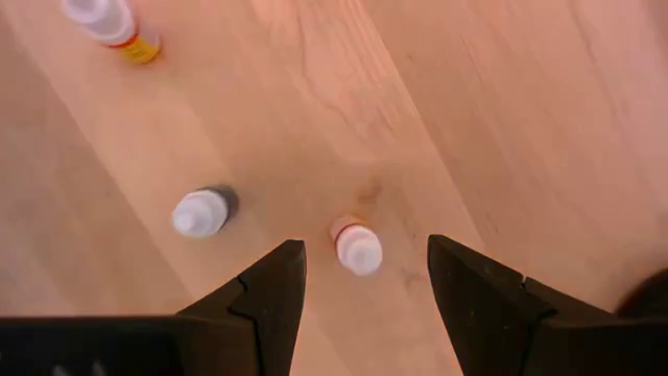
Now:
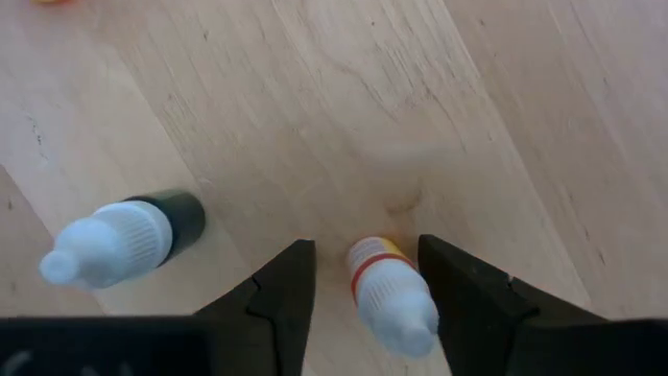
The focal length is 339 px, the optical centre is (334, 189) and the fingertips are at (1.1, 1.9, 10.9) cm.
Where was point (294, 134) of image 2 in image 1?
[297, 146]
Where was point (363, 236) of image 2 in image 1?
[341, 214]
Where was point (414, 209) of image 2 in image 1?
[376, 197]
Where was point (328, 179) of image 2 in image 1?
[319, 176]
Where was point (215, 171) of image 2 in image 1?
[245, 171]
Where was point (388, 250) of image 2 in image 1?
[356, 221]
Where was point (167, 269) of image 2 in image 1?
[214, 239]
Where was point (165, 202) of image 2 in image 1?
[223, 191]
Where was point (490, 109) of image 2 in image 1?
[425, 136]
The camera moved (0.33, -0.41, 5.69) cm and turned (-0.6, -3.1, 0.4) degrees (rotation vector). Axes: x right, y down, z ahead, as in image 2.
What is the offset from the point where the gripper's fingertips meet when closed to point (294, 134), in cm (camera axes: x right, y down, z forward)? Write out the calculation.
Same point in image 1: (297, 146)
Lens distortion: small
With the camera's turn undone = (297, 146) rotated by (0.6, 3.1, -0.4) degrees = (315, 143)
Parallax in x = 315 - 294 = 21 px
Pixels from centre = 315 - 334 = -19 px
Depth = (focal length · move right - pixels from centre · move ahead) / parallax = (339 · 0.33 - (-19) · 5.69) / 21 = (111.87 - (-108.11)) / 21 = 219.98 / 21 = 10.5 cm
Right of the camera = (x - centre x) · depth / focal length = (294 - 334) · 10.5 / 339 = -1.2 cm
Down from the camera = (y - centre y) · depth / focal length = (134 - 189) · 10.5 / 339 = -1.7 cm
From the fingertips = (right, down, depth) - fingertips = (-1.2, -1.7, 10.5) - (1.1, 1.9, 10.9) = (-2.3, -3.6, -0.4) cm
If I closed now, would that point be between the fingertips? no
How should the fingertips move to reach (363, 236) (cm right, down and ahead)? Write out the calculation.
Same point in image 1: (341, 214)
Lens distortion: small
With the camera's turn undone = (341, 214) rotated by (0.6, 3.1, -0.4) degrees = (360, 210)
Parallax in y = 210 - 236 = -26 px
Pixels from centre = 210 - 189 = 21 px
Depth = (focal length · move down - pixels from centre · move ahead) / parallax = (339 · (-0.41) - 21 · 5.69) / (-26) = (-138.99 - 119.49) / (-26) = -258.48 / (-26) = 9.9 cm
Right of the camera = (x - centre x) · depth / focal length = (363 - 334) · 9.9 / 339 = 0.8 cm
Down from the camera = (y - centre y) · depth / focal length = (236 - 189) · 9.9 / 339 = 1.4 cm
From the fingertips = (right, down, depth) - fingertips = (0.8, 1.4, 9.9) - (1.1, 1.9, 10.9) = (-0.3, -0.5, -1.0) cm
If I closed now, would that point be between the fingertips? yes
